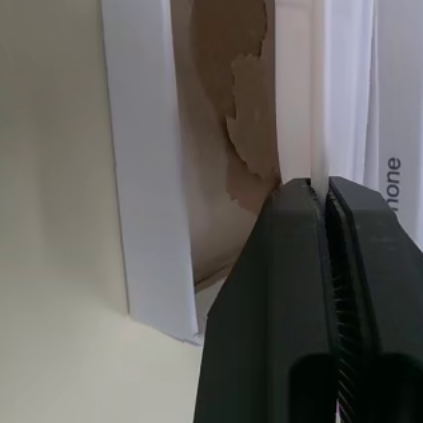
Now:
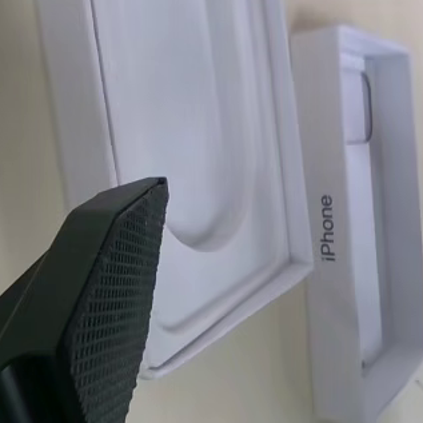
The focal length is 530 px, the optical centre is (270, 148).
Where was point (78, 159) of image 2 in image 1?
[129, 84]
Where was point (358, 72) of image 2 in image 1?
out of view
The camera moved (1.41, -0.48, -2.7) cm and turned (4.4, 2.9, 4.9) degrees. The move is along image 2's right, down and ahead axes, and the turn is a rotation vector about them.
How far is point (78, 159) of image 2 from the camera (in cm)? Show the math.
In image 1: (129, 84)
Lens distortion: small
With the camera's turn undone = (129, 84) rotated by (-4.4, -2.9, -4.9) degrees = (97, 138)
Shift in y = 138 - 159 = -21 px
Pixels from centre = 138 - 148 = -10 px
Depth = (focal length * move down - pixels from centre * move ahead) / shift = (530 * (-0.48) - (-10) * (-2.7)) / (-21) = (-254.4 - 27) / (-21) = -281.4 / (-21) = 13.4 cm
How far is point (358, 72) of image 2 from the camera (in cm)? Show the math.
In image 1: out of view, so can't triangulate
Estimated depth ≈ 28.6 cm
